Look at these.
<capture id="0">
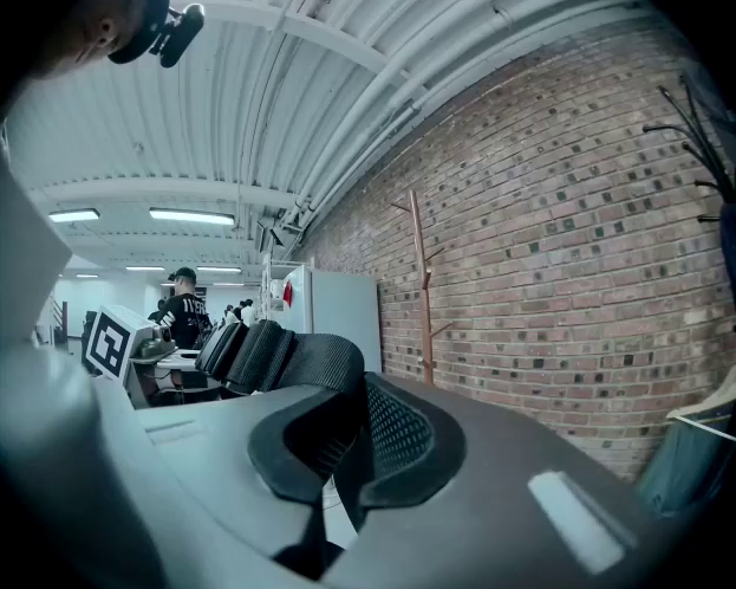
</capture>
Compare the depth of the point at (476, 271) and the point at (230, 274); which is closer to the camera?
the point at (476, 271)

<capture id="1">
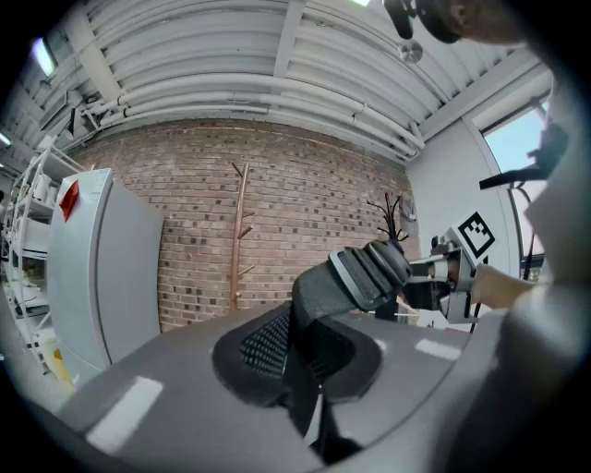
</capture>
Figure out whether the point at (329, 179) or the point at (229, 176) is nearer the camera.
the point at (229, 176)

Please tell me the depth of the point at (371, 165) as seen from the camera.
1.37 m

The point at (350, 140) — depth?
1.35 m

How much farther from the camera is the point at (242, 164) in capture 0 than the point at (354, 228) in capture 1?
0.33 m

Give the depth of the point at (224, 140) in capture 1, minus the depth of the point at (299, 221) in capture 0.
-1.31 m

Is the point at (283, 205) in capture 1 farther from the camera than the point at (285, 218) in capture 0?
nope

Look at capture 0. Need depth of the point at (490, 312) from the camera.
0.70 m

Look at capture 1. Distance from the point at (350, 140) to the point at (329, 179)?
0.70 m

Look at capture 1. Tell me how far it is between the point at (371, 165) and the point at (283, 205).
1.18 m

